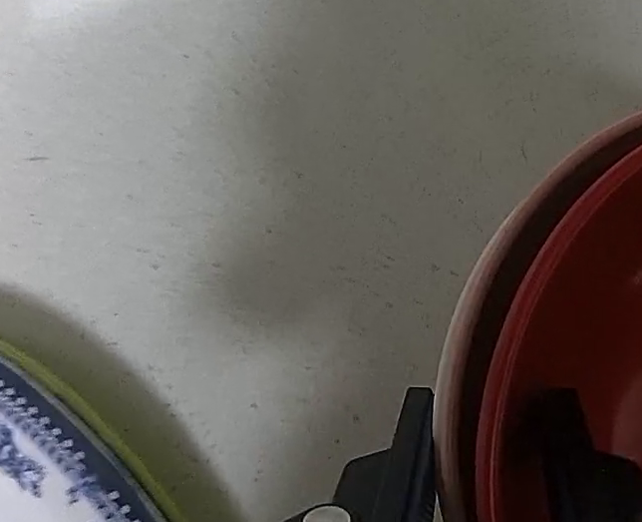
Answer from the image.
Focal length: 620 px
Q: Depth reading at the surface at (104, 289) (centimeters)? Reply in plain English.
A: That's 17.4 centimetres.
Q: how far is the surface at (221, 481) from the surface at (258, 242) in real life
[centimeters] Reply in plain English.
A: It comes to 6.8 centimetres.
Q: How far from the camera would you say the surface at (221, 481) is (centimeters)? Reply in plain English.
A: The surface at (221, 481) sits about 16.0 centimetres away.
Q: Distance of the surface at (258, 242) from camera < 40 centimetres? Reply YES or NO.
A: YES
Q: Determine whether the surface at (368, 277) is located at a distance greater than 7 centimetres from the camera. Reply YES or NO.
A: YES
